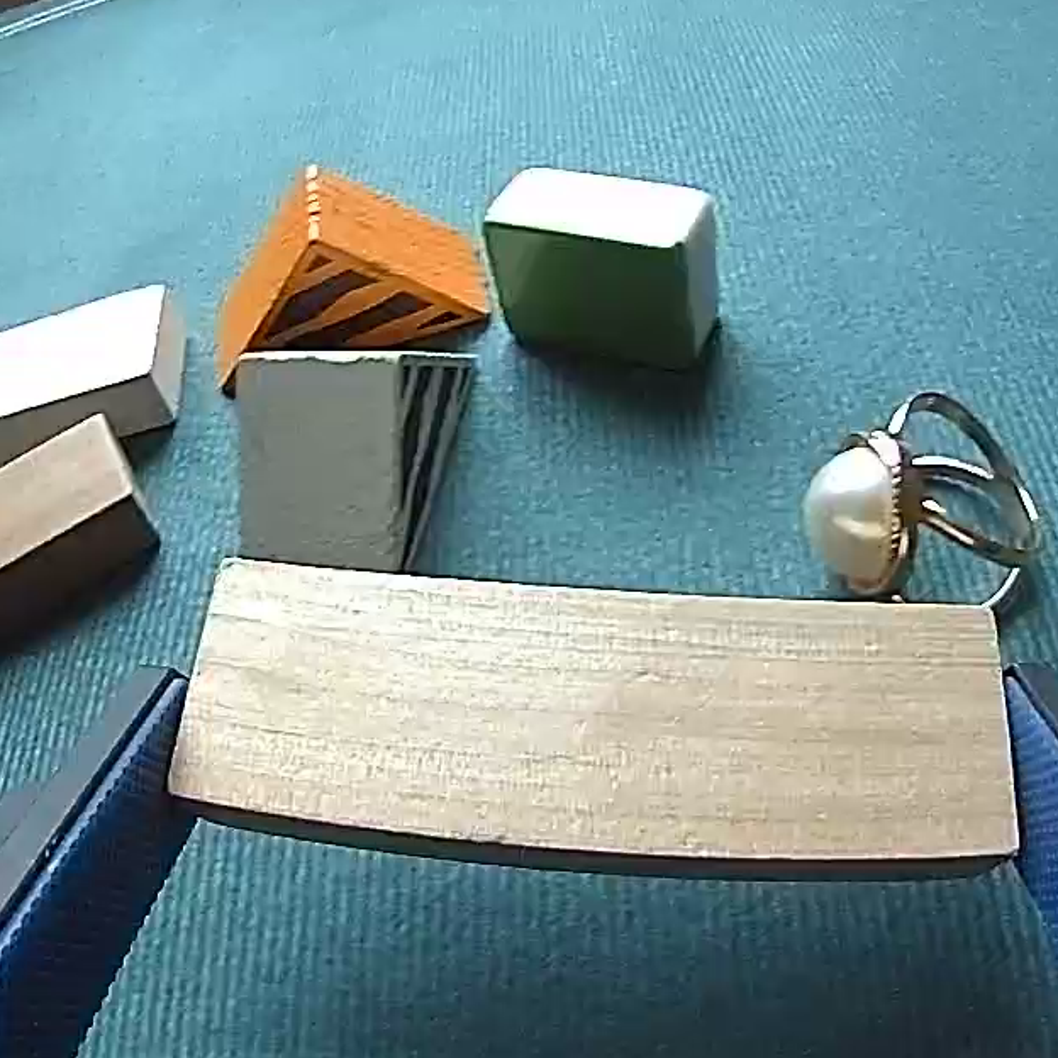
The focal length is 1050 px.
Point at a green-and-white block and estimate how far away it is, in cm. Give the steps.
Pixel: (604, 270)
Edges: (485, 253), (717, 282)
Span in pixels = √((717 - 485)² + (282 - 253)²) = 234 px
True span ≈ 4.4 cm
Depth = focal length · true span / span in pixels = 1050 · 4.4 / 234 = 19.7 cm
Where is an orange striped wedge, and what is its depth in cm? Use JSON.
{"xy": [350, 270], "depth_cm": 19.9}
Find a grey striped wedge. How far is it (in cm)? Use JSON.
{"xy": [350, 456], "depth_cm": 16.5}
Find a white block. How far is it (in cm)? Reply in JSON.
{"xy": [2, 397], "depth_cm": 19.6}
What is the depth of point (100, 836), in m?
0.083
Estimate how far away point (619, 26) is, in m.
0.311
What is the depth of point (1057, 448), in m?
0.172
